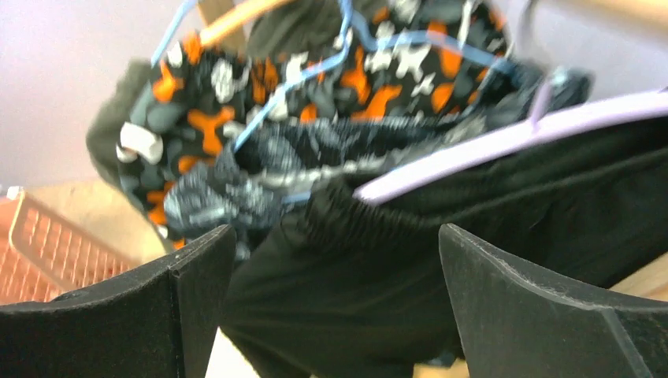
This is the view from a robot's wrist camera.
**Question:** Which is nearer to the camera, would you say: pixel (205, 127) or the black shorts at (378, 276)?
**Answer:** Comparing how far pixel (205, 127) and the black shorts at (378, 276) are from the camera, the nearer is the black shorts at (378, 276).

